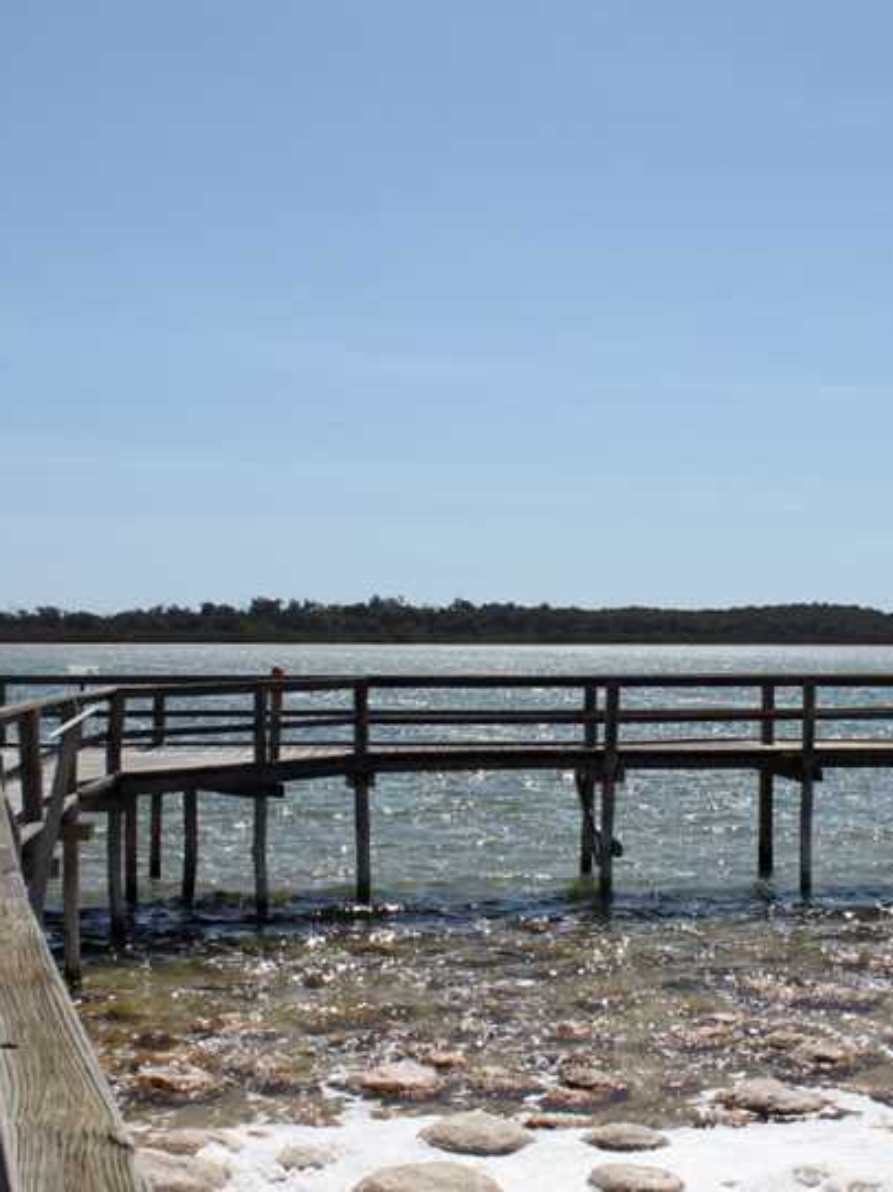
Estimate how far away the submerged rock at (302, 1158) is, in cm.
959.4
